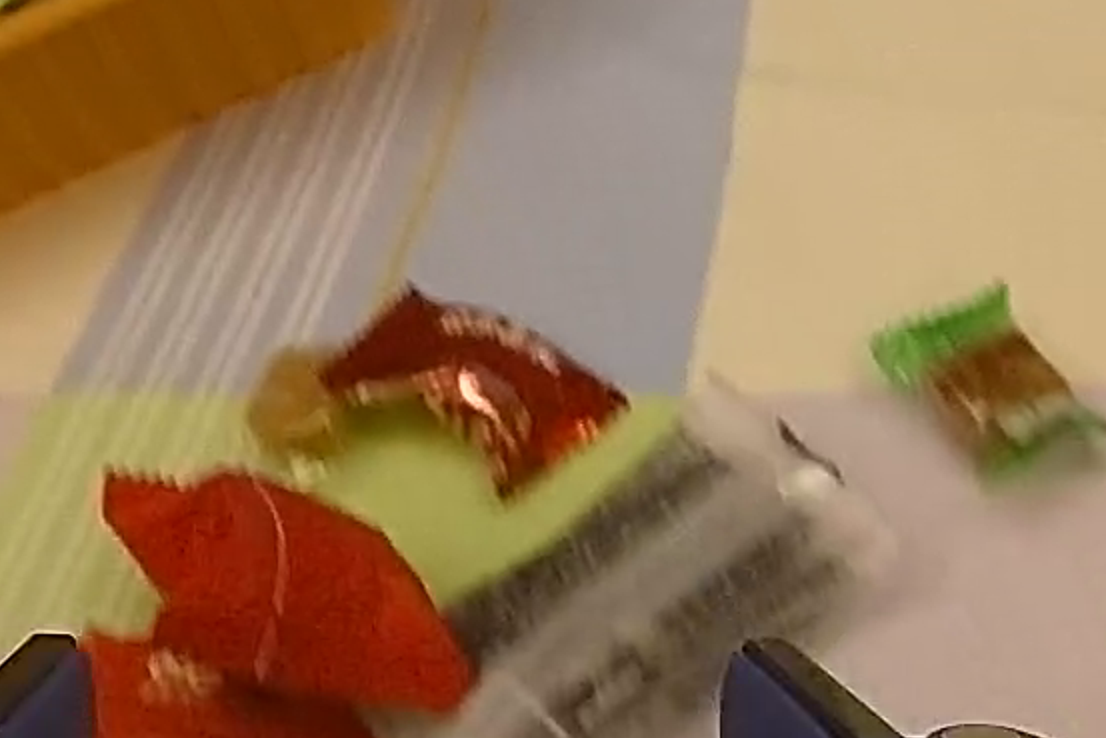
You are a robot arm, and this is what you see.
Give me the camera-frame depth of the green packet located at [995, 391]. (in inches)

The green packet located at [995, 391] has a depth from the camera of 9.9 in.

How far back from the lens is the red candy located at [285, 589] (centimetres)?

The z-distance from the camera to the red candy located at [285, 589] is 23.4 cm.

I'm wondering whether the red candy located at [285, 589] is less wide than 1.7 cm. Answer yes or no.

No.

